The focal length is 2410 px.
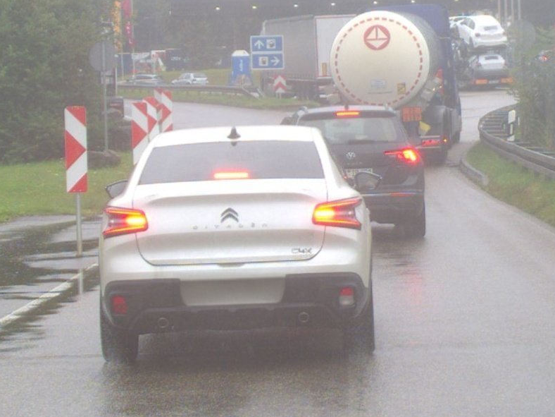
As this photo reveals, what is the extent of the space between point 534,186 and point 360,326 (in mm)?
25579

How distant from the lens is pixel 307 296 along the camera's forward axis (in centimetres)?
1448

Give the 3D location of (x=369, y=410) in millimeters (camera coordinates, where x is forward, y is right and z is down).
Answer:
(14414, 549, 1193)

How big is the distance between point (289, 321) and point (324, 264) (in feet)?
1.29

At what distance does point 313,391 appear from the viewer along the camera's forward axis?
1429 centimetres

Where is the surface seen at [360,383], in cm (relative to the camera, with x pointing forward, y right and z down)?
(1441, 50, 104)

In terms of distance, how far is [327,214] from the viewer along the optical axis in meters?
14.5

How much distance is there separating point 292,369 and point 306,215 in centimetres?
92

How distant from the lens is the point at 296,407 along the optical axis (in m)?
14.3

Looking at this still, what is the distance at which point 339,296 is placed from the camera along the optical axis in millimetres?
14475

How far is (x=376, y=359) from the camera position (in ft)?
47.9

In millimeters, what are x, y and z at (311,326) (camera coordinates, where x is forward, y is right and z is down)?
(14584, 206, 705)

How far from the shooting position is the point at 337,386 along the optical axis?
14413 mm

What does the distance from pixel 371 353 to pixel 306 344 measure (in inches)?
15.6

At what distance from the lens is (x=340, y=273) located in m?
14.5

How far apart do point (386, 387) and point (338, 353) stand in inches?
13.8

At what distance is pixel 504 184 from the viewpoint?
42496 mm
